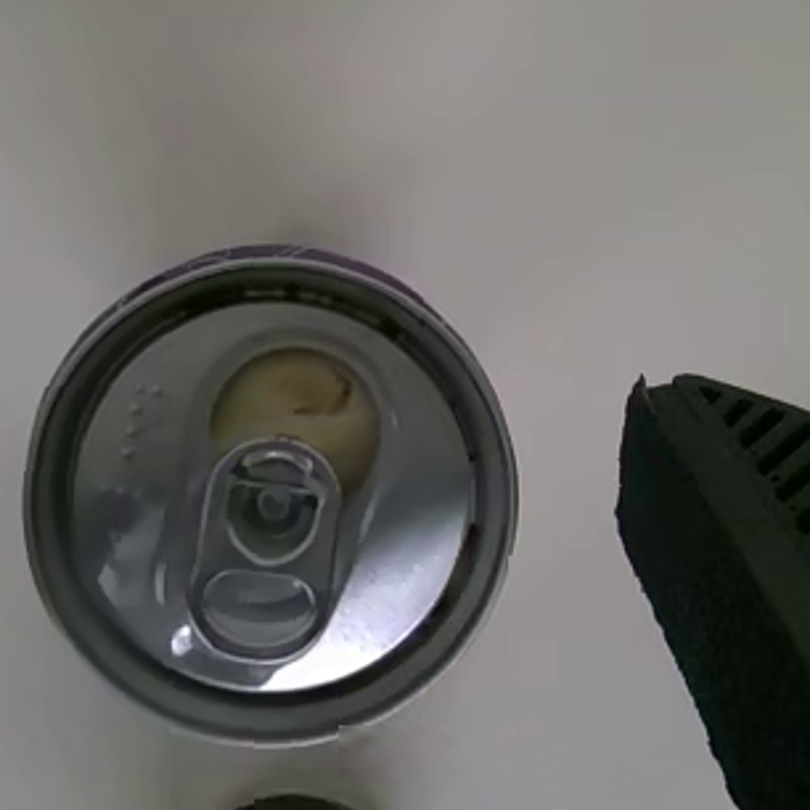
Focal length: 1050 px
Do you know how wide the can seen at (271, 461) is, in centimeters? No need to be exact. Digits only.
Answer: 5
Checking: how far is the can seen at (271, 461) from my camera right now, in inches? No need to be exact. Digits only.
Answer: 5
